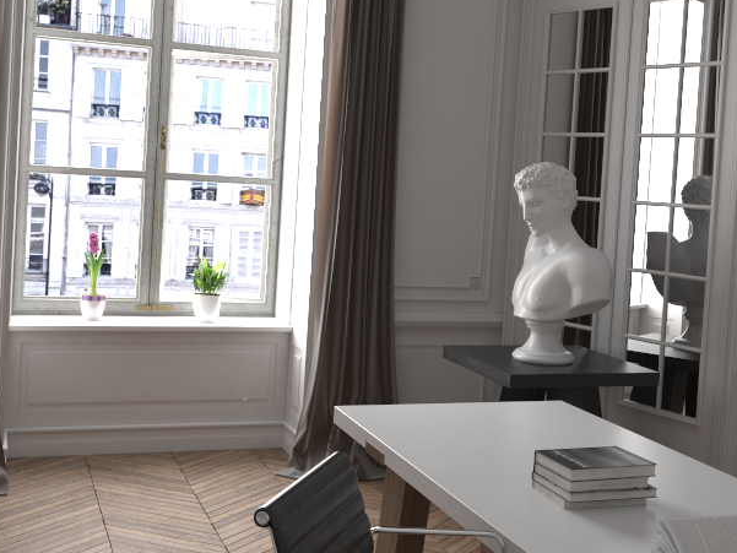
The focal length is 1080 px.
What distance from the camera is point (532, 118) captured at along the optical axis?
5895 millimetres

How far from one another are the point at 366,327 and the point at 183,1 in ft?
14.1

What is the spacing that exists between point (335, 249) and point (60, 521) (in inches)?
74.3

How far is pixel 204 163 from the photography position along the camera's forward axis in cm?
907

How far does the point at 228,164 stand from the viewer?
911cm

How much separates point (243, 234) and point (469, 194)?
11.6 ft

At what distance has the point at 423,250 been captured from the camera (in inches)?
236

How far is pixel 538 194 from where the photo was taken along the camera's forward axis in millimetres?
4863

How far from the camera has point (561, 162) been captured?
18.8 ft

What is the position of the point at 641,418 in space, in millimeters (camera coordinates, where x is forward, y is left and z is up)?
(5273, -1338, -695)

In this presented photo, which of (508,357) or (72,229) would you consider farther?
(72,229)

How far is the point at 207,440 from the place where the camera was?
6056 millimetres

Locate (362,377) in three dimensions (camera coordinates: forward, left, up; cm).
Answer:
(573, 3, -52)

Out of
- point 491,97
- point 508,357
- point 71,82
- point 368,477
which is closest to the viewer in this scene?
point 508,357

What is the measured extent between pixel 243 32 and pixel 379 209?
386 centimetres

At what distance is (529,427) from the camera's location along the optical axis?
3.64 m

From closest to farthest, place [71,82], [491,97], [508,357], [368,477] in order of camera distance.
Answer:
[508,357] < [368,477] < [491,97] < [71,82]

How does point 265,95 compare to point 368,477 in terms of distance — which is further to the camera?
point 265,95

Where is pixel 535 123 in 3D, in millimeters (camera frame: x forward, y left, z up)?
(5878, -916, 842)

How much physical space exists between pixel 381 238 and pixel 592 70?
1.42 metres

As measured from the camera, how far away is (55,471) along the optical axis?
5.53 meters

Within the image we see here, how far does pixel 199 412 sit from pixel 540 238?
2166mm

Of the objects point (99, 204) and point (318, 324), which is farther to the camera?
point (99, 204)
